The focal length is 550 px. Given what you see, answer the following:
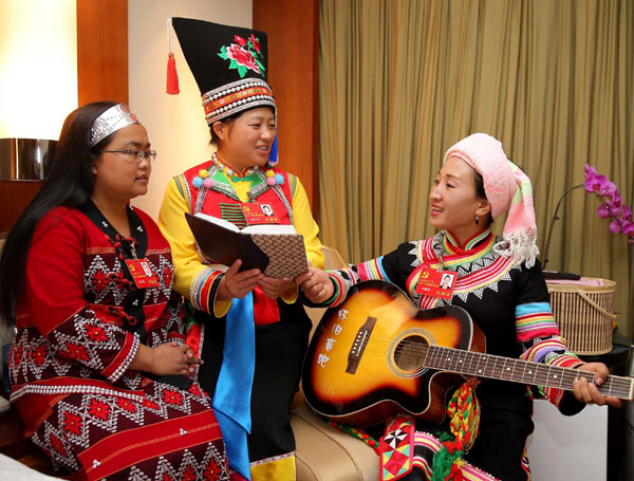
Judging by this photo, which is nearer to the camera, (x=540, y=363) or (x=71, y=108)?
(x=540, y=363)

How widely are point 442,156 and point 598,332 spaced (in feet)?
4.56

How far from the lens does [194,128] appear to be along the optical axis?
12.6 ft

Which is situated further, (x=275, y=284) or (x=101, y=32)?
(x=101, y=32)

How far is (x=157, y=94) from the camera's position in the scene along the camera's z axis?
3572 mm

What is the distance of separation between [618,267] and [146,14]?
307cm

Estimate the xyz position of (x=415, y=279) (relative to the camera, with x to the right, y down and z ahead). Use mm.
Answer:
(330, 131, 1850)

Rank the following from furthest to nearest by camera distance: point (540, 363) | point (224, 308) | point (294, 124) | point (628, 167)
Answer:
point (294, 124) > point (628, 167) > point (224, 308) > point (540, 363)

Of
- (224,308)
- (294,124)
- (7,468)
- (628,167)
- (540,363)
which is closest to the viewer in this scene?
(7,468)

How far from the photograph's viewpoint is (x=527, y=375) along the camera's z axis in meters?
1.43

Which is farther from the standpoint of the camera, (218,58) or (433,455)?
(218,58)

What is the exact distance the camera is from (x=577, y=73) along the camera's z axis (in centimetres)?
272

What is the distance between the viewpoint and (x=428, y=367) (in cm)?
157

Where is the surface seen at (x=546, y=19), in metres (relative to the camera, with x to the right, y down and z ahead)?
(1.16, -1.11, 2.79)

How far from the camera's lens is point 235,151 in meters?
1.93

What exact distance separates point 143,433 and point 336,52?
2.90 metres

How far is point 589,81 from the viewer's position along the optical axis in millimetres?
2688

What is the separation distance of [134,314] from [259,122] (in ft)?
2.53

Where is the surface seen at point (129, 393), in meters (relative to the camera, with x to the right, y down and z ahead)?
(-0.52, 0.42, 1.52)

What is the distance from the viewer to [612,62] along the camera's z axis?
2615 mm

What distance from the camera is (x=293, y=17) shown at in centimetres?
378

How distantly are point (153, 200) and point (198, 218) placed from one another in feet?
7.51

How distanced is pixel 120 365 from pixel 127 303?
0.69 ft
